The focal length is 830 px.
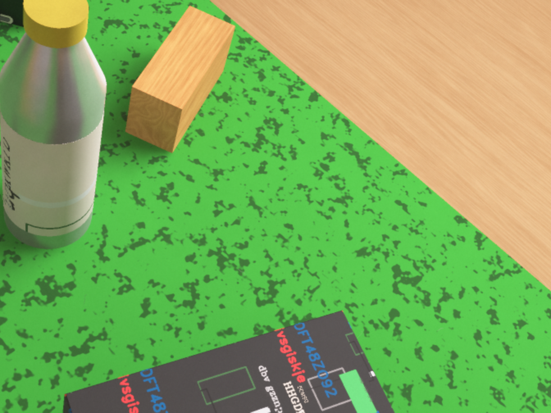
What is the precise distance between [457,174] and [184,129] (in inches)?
50.21

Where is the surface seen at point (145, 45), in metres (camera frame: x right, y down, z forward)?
(-0.100, -0.123, 0.631)

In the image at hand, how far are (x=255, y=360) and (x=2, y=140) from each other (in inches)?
7.21

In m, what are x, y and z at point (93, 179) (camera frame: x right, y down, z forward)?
(-0.107, -0.016, 0.482)

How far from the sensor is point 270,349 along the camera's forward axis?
444 millimetres

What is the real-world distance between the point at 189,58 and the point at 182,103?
0.043 meters

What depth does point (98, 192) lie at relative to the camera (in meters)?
0.544

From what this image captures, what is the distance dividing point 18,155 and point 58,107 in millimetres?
48

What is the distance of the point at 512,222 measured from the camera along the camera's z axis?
1733 millimetres

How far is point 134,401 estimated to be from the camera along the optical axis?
0.410 meters

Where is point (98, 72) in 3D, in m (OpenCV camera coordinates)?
(-0.092, -0.069, 0.426)

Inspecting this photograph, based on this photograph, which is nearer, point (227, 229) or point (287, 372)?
point (287, 372)

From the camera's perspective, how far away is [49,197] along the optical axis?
0.467m

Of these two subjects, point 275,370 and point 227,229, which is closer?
point 275,370

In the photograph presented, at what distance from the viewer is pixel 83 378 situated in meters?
0.469

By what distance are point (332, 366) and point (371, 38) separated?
5.241 feet

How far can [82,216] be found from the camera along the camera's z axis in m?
0.502

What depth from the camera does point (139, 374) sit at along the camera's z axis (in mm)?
418

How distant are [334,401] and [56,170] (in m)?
0.194

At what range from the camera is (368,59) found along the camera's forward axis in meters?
1.915
